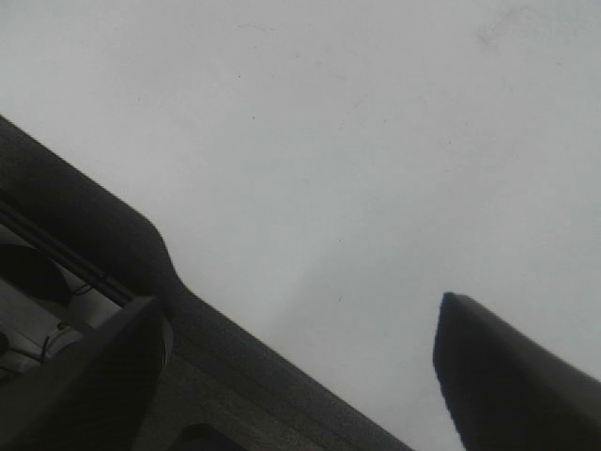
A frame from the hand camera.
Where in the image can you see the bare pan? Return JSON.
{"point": null}
Quick one: depth of the spot at (192, 79) in m? Return JSON.
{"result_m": 0.348}
Locate the bare white table with one point. Return JSON.
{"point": [357, 141]}
